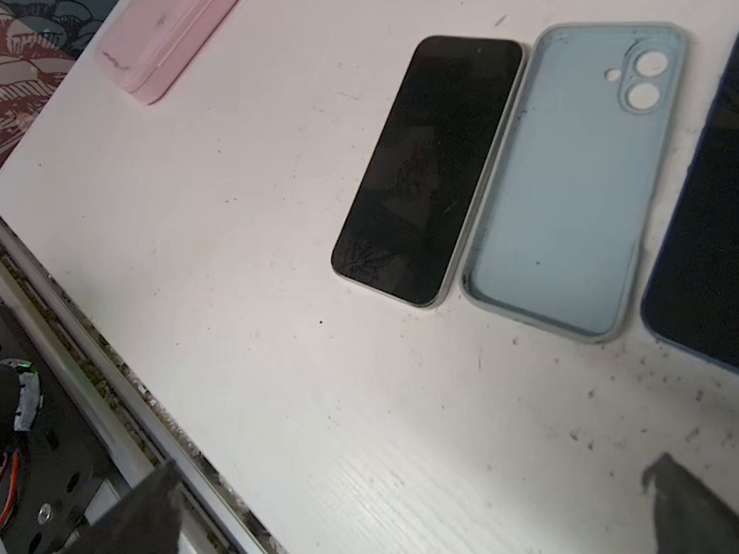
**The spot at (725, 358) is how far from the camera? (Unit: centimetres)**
17.1cm

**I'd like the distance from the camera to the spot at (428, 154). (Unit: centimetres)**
25.7cm

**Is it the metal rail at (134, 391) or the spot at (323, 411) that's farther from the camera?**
The metal rail at (134, 391)

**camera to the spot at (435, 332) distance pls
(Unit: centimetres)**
23.9cm

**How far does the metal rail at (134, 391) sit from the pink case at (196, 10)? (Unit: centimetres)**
27.4cm

